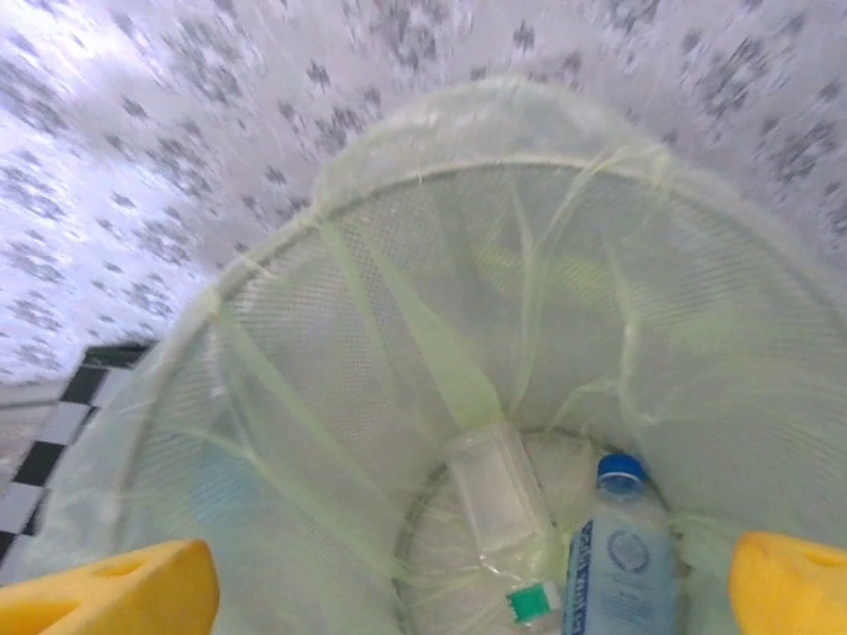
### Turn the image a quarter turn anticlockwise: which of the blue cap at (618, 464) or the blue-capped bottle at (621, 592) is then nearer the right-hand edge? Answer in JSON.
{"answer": "the blue-capped bottle"}

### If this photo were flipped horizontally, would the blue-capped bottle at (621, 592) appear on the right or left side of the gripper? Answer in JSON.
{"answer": "left"}

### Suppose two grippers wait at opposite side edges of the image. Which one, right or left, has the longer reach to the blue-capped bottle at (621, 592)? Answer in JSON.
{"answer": "left"}

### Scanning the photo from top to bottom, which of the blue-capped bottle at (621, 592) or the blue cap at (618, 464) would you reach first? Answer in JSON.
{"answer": "the blue cap"}

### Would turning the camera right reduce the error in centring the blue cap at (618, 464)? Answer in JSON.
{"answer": "yes"}

